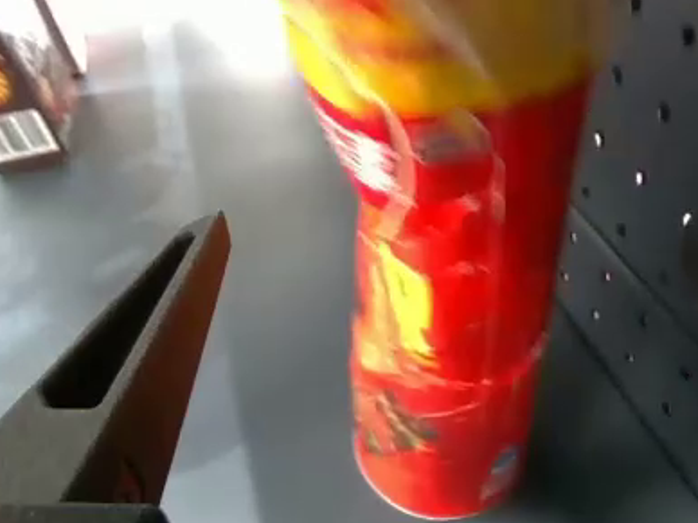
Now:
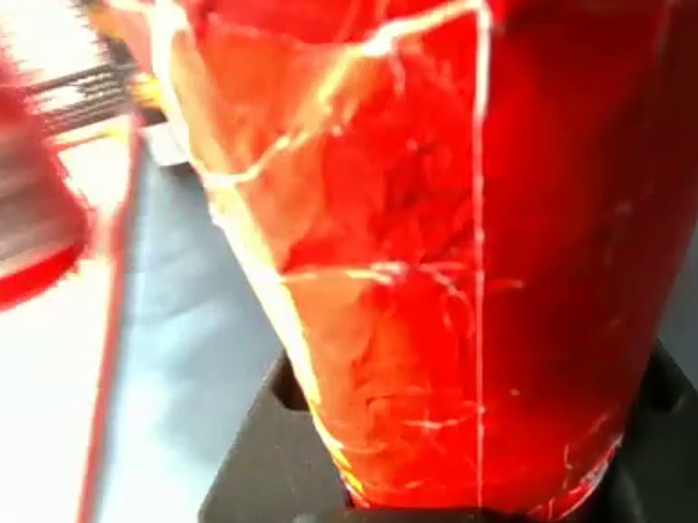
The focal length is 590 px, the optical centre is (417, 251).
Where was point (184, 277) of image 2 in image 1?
[4, 282]
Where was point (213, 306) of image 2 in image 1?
[27, 310]
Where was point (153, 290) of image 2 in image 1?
out of view
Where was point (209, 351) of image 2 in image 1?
[15, 353]
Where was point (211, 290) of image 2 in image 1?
[28, 294]
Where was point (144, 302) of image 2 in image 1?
out of view
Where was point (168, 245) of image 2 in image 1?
out of view
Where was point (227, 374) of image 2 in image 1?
[30, 375]
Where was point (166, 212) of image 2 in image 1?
out of view
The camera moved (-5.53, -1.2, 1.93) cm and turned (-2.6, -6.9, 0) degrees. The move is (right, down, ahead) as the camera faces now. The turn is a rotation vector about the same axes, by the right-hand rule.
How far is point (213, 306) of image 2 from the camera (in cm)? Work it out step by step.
In image 1: (27, 310)
Lens distortion: small
With the camera's turn undone = (27, 310) rotated by (2.6, 6.9, 0) degrees = (123, 280)
Disparity in x = 123 - 213 = -90 px
Pixels from centre = 123 - 417 = -294 px
Depth = (focal length * move right - pixels from centre * move ahead) / disparity = (590 * (-5.53) - (-294) * 1.93) / (-90) = (-3262.7 - (-567.42)) / (-90) = -2695.28 / (-90) = 29.9 cm
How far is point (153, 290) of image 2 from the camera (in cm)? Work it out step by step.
In image 1: out of view, so can't triangulate
Depth by eye ≈ 30.2 cm
